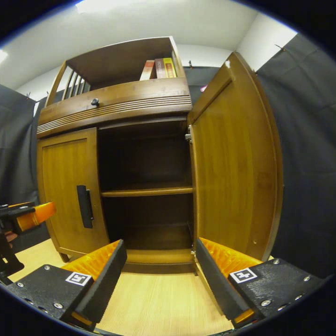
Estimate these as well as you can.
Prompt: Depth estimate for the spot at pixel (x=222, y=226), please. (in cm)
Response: ~22.8 cm

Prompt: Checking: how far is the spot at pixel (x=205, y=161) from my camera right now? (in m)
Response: ~0.310 m

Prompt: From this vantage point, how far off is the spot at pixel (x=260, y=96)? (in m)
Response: ~0.105 m

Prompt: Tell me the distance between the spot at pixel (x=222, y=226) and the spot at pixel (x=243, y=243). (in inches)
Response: ~3.1 in

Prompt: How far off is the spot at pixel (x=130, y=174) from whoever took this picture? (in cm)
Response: ~77.3 cm

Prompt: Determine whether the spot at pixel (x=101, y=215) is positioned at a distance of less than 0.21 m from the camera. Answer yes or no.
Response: no

